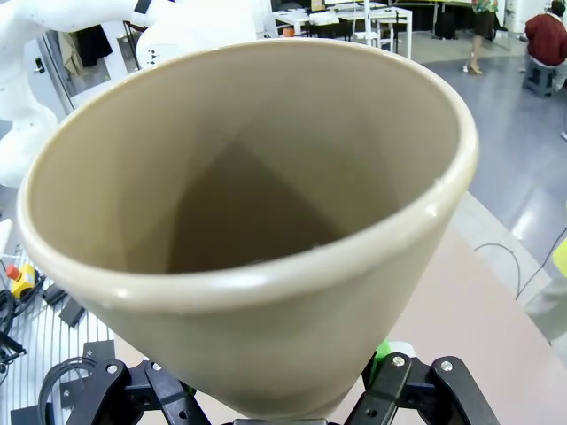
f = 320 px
Measured from the camera, the farther of the surface at (462, 217) and the surface at (357, 26) is the surface at (357, 26).
Comparing the surface at (41, 387) with the surface at (68, 79), the object at greater depth is the surface at (68, 79).
The distance from the camera to the surface at (529, 402) comes out to 29.1 cm.
In this image, the depth of the surface at (446, 256) is roughly 47.6 cm.
The surface at (27, 375) appears at a camera distance of 53.2 cm.
